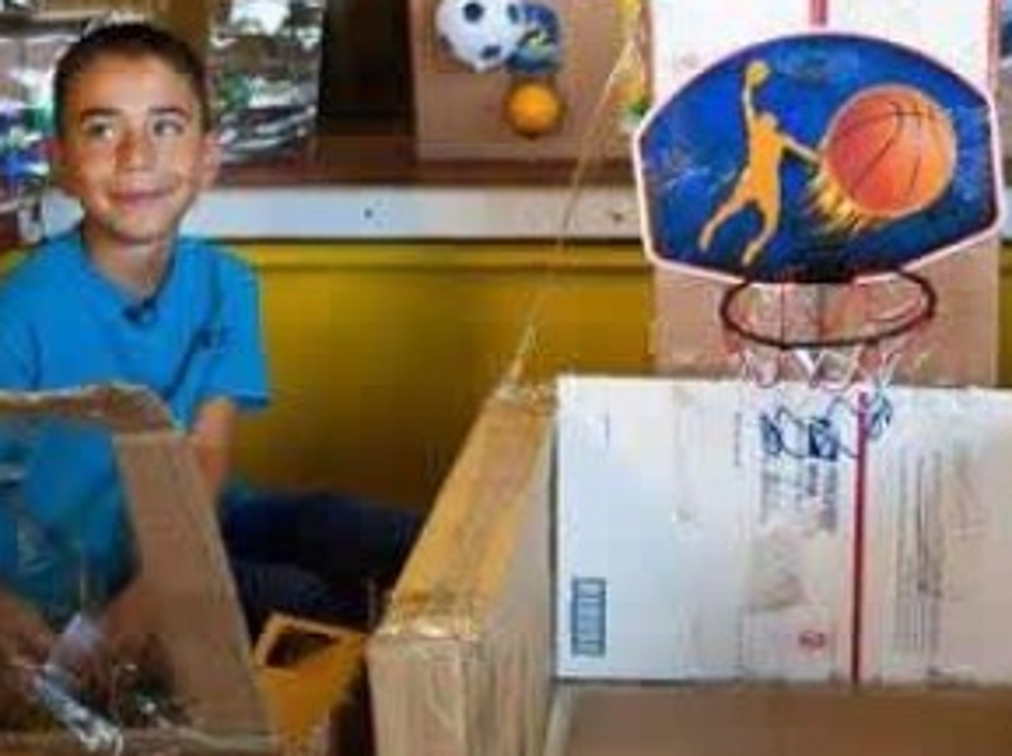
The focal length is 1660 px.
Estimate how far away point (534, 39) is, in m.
1.818
